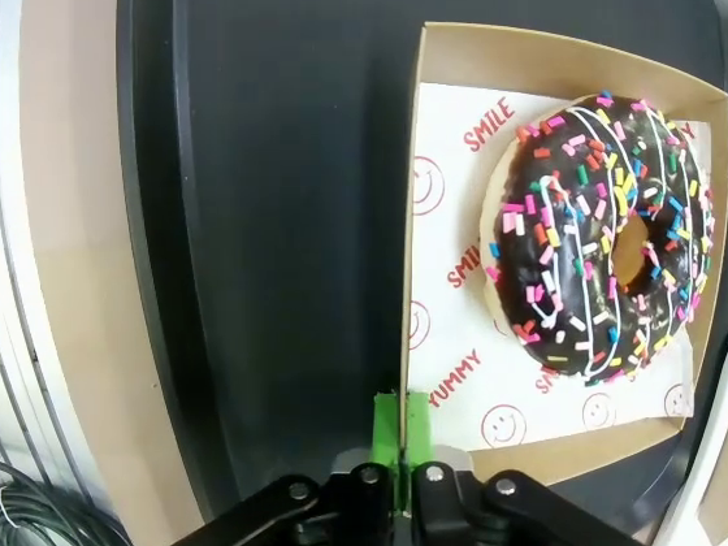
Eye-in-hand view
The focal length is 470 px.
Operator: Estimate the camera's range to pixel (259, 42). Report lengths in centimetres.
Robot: 12.6 centimetres
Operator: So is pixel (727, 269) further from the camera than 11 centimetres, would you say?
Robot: yes
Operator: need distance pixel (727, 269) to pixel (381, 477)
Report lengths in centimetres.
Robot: 21.0 centimetres
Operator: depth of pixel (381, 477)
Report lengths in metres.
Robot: 0.099 metres
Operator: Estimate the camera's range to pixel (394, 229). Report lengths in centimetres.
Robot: 14.7 centimetres
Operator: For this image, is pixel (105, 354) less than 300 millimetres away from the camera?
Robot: yes
